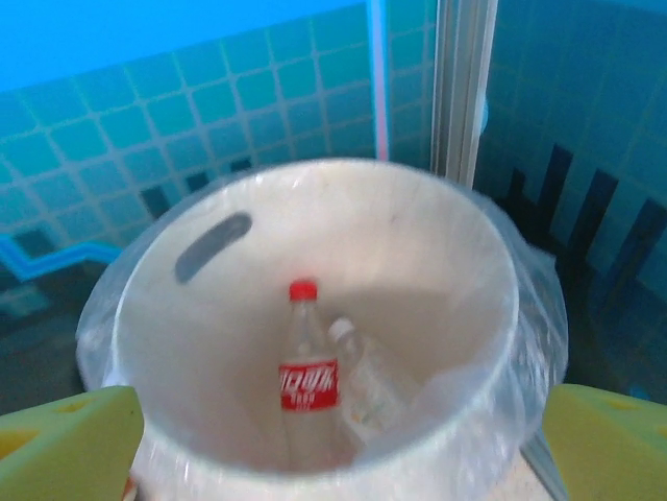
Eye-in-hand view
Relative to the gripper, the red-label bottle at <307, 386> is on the left.
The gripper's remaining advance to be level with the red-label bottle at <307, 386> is 229 mm.
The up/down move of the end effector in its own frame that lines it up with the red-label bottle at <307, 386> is 216 mm down.
